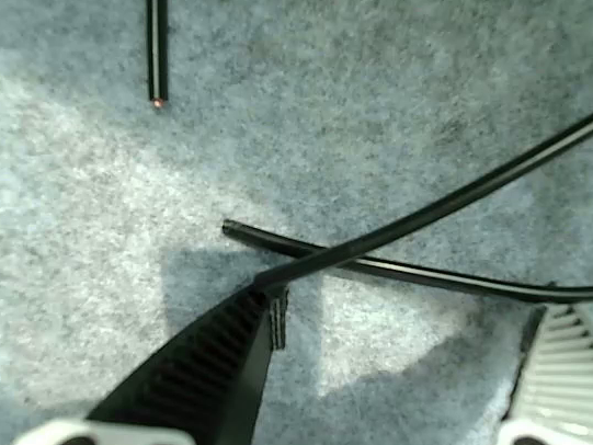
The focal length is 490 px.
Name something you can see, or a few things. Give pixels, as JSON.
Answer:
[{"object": "short black wire", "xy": [156, 30]}, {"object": "thin black cable", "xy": [472, 187]}]

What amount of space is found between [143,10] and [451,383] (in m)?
0.120

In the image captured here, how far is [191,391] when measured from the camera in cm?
8.8

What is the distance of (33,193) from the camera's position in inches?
4.54

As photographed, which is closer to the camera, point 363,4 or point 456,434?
point 363,4

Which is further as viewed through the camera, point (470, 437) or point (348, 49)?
point (470, 437)

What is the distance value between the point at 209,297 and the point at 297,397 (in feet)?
0.116

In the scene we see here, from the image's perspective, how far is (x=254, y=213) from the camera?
0.121 meters

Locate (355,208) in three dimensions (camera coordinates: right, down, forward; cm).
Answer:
(1.5, -0.3, 12.3)

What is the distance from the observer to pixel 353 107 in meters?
0.118

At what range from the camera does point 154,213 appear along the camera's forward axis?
0.389 ft

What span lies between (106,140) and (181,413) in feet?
0.209

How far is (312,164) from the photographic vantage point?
0.393ft

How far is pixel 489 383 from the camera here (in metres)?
0.135

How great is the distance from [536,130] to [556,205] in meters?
0.020

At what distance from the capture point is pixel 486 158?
12.3 centimetres

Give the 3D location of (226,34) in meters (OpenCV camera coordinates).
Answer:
(-0.016, -0.042, 0.111)
